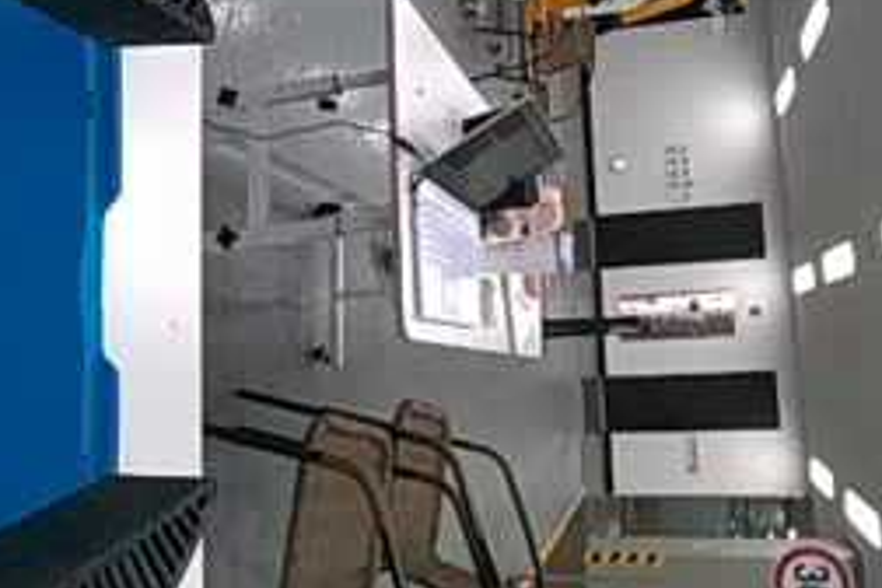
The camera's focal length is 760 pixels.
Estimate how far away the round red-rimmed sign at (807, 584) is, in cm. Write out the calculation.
Real span ≈ 45.2 cm
Edge pixels: (775, 584), (855, 584)
Apparent span = 855 - 775 = 80 px
Distance = focal length * real span / apparent span = 760 * 45.2 / 80 = 429.4 cm
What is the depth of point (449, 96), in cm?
154.9
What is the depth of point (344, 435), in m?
1.553
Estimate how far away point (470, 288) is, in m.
1.545
